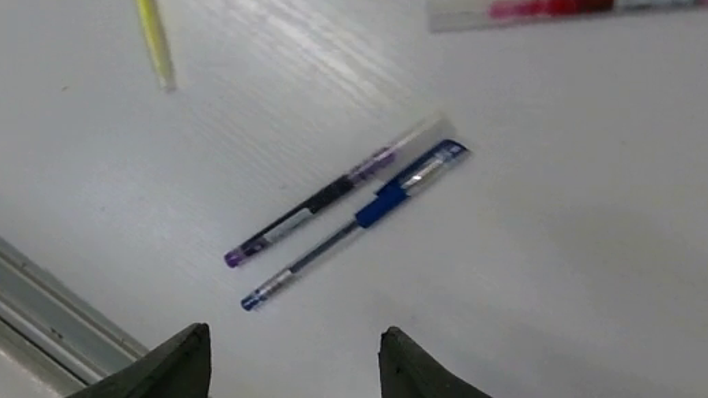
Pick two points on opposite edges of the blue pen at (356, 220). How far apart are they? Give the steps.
Real span ≈ 14.7 cm
Endpoints: (241, 303), (461, 145)
Apparent span = sqrt((461 - 241)^2 + (303 - 145)^2) = 271 px
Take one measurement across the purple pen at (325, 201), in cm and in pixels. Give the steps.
Real span ≈ 13.9 cm
Endpoints: (230, 266), (443, 123)
Apparent span = sqrt((443 - 230)^2 + (266 - 123)^2) = 257 px
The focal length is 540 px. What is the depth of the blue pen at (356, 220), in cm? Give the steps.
Distance from the camera = focal length * real span / apparent span = 540 * 14.7 / 271 = 29.3 cm
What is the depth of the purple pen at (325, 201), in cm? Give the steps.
Distance from the camera = focal length * real span / apparent span = 540 * 13.9 / 257 = 29.2 cm
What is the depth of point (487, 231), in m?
0.274
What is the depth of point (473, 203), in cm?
27.3
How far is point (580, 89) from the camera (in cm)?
25.1
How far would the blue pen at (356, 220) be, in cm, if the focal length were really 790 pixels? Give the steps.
Distance from the camera = focal length * real span / apparent span = 790 * 14.7 / 271 = 42.9 cm
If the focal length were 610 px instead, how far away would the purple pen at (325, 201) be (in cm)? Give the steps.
Distance from the camera = focal length * real span / apparent span = 610 * 13.9 / 257 = 33.0 cm
